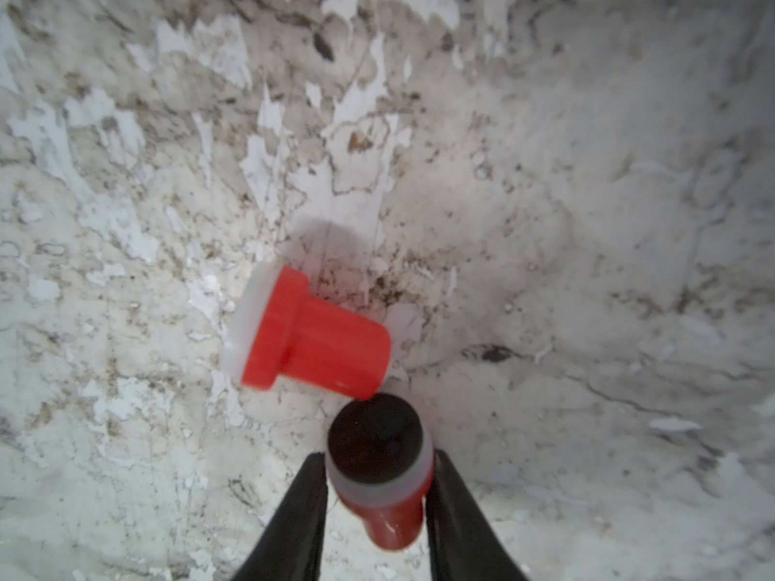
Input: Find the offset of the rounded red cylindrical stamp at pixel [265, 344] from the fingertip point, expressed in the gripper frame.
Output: Left 20 mm, up 51 mm, back 11 mm.
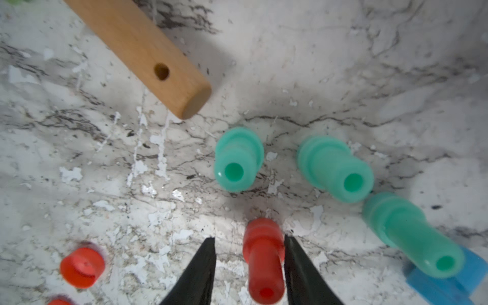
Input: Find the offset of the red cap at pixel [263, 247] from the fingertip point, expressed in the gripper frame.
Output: Right 9 mm, up 1 mm, forward 0 mm.
